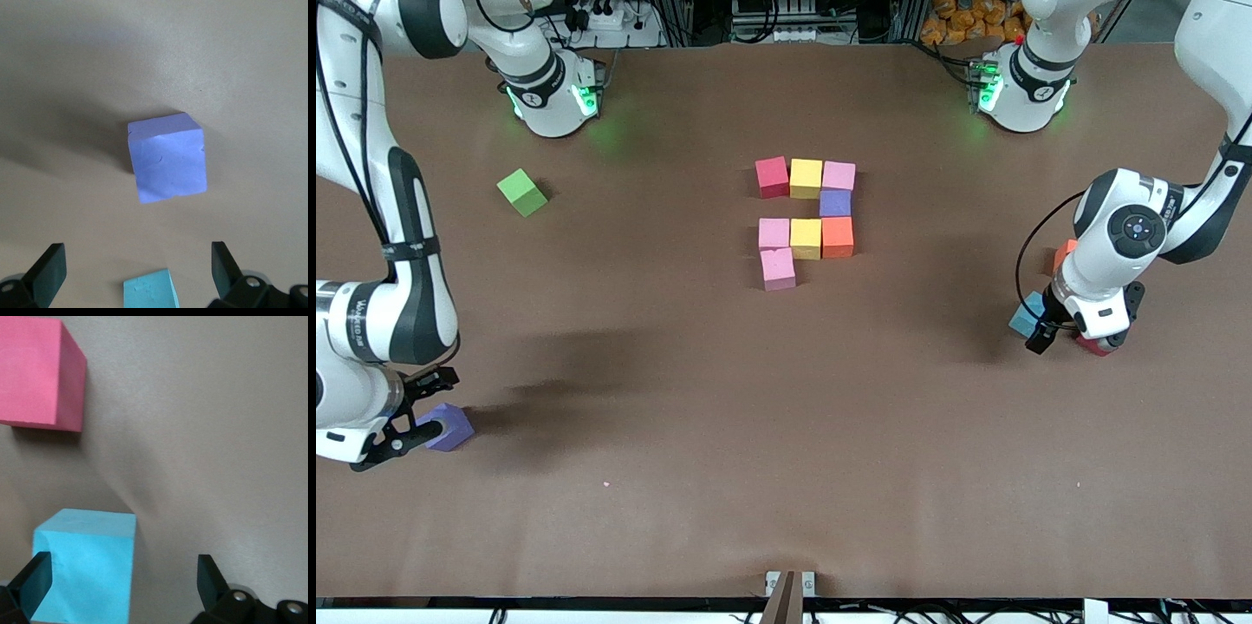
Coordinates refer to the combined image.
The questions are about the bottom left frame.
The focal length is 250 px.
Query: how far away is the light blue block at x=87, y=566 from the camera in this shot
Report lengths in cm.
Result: The camera is 14.9 cm from the light blue block at x=87, y=566.
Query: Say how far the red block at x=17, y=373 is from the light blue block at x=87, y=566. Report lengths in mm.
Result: About 121 mm.
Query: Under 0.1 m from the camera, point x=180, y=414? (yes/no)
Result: No.
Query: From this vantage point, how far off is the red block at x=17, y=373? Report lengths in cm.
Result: Depth: 13.8 cm.
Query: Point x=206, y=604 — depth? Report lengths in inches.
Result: 5.1 in, roughly.
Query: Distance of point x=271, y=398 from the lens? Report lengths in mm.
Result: 205 mm from the camera.
